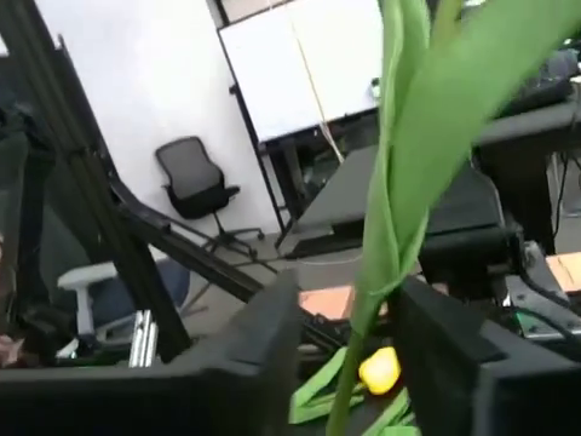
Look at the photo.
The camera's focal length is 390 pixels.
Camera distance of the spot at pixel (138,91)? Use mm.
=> 3342
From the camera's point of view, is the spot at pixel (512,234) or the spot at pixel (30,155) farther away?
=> spot at pixel (30,155)
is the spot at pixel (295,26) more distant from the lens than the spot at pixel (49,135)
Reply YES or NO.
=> YES
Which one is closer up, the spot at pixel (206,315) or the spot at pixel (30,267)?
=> spot at pixel (30,267)
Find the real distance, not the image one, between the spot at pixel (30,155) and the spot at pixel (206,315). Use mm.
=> 2101
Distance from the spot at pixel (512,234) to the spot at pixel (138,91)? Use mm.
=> 3528
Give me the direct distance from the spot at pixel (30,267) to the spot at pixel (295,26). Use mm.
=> 2639
